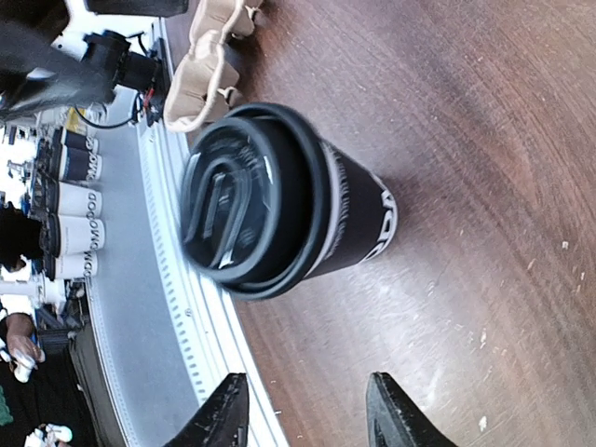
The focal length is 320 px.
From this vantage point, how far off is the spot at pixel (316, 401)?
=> Approximately 0.236 m.
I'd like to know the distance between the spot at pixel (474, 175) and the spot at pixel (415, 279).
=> Approximately 0.078 m.
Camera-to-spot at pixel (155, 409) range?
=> Approximately 0.413 m.
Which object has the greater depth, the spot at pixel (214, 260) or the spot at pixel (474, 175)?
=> The spot at pixel (474, 175).
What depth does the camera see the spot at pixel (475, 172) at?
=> Approximately 0.177 m.
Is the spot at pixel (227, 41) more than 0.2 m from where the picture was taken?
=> Yep.
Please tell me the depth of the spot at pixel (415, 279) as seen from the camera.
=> Approximately 0.197 m.
